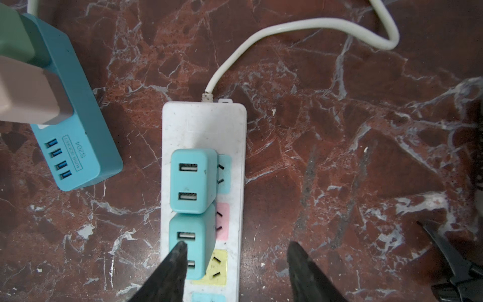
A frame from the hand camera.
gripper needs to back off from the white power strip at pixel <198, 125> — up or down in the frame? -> down
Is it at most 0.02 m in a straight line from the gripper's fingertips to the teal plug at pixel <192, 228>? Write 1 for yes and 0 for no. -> 0
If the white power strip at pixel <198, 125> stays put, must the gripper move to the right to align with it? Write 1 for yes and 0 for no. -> 0
